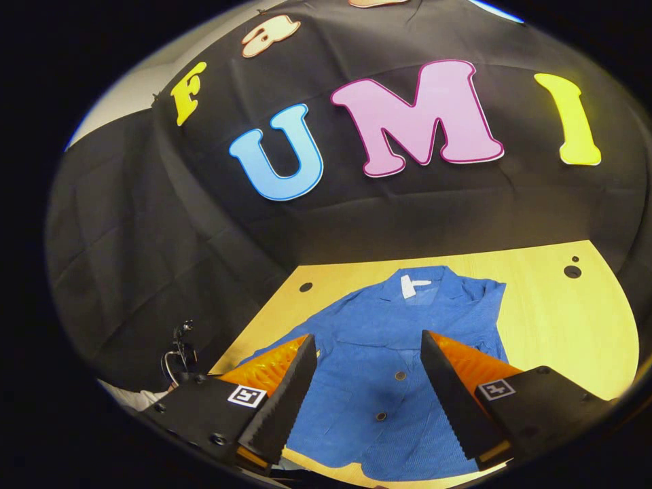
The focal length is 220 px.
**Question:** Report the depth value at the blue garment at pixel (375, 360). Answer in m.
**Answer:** 0.388

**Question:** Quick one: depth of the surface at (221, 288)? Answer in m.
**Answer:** 0.915

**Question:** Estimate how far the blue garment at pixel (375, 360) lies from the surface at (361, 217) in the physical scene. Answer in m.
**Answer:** 0.456

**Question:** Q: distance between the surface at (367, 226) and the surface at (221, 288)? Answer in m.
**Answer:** 0.727

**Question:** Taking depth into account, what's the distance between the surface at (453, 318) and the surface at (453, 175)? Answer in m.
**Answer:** 0.386

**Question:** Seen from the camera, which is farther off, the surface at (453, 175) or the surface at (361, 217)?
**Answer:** surface at (361, 217)

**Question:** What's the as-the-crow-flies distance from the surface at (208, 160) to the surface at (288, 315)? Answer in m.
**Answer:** 0.749

